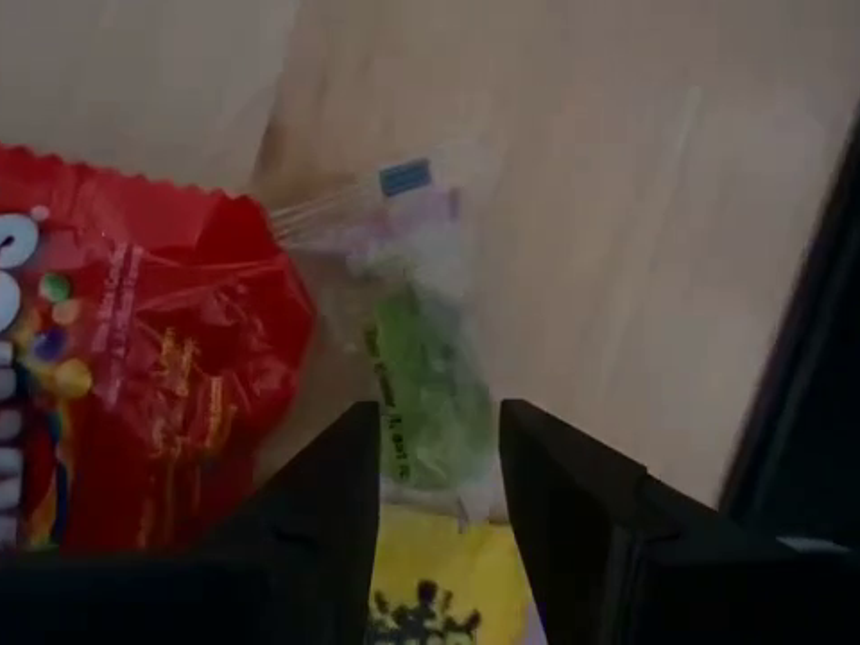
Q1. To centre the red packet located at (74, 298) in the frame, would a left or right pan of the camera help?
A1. left

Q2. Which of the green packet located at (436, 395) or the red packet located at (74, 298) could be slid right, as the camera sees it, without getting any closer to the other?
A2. the green packet

